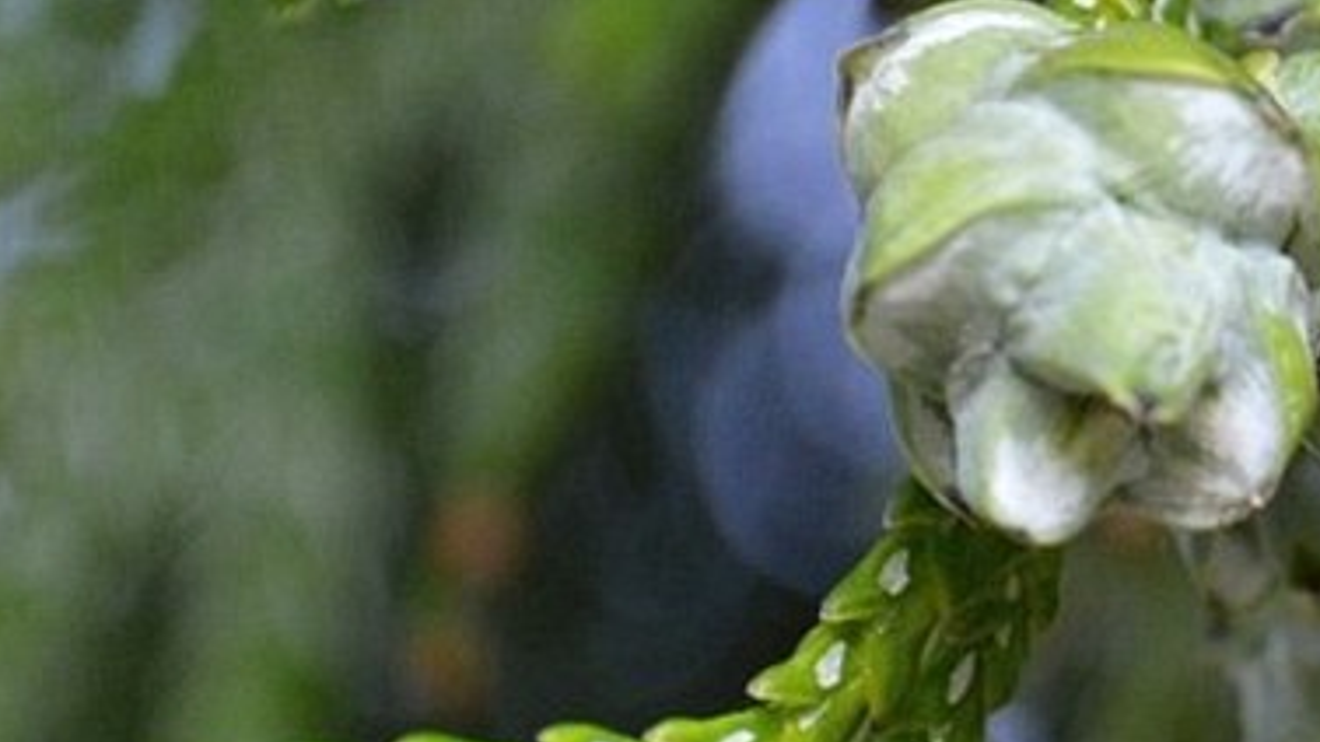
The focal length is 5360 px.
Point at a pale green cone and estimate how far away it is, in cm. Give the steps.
Location: (1083, 267)
Edge pixels: (950, 8), (1216, 519)
Size in the image = √((1216 − 950)² + (519 − 8)²) = 576 px
Physical size ≈ 1.7 cm
Distance from the camera = focal length × physical size / size in the image = 5360 × 1.7 / 576 = 15.8 cm
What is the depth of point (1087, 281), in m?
0.155
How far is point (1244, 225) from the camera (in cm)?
15.6
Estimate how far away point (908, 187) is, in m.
0.156
